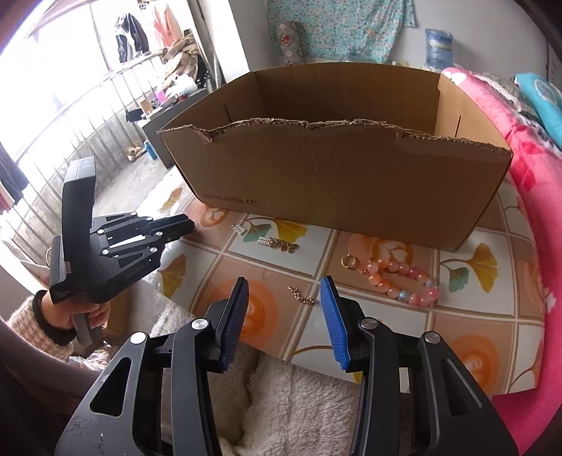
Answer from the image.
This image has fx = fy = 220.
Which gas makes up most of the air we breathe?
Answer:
Nitrogen
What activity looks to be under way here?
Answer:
Picking up small jewellery with grippers
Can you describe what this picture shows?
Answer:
A hand holds a black gripper over a patterned tile surface with small pieces of jewellery and a large open cardboard box, while another black gripper reaches in from the bottom edge.
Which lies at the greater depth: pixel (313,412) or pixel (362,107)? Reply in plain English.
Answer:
That's pixel (362,107).
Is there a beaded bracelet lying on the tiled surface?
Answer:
Yes, a red and pale beaded bracelet is lying on it.
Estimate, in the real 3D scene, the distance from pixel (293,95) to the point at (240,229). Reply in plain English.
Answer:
Around 9.5in.
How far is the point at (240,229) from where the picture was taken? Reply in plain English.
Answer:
That's 8.1in.
